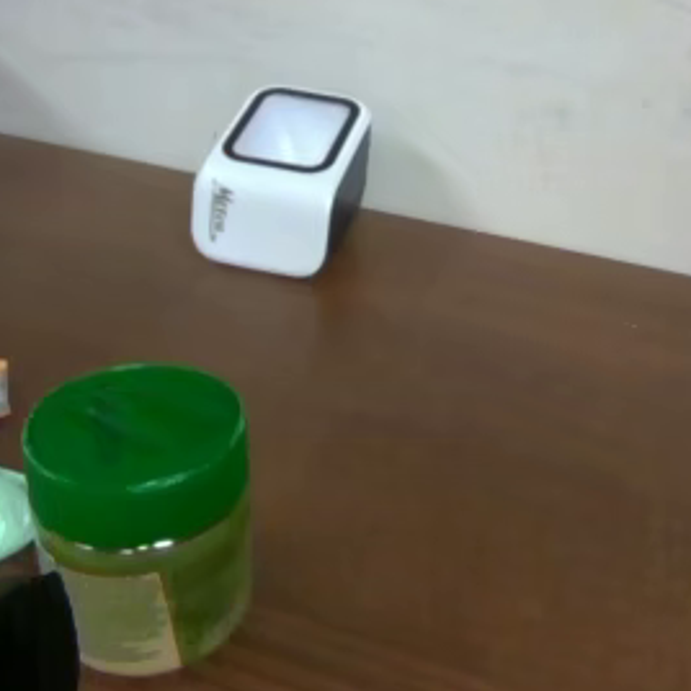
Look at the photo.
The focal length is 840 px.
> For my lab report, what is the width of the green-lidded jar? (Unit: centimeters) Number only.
6.1
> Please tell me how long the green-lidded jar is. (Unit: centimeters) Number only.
10.1
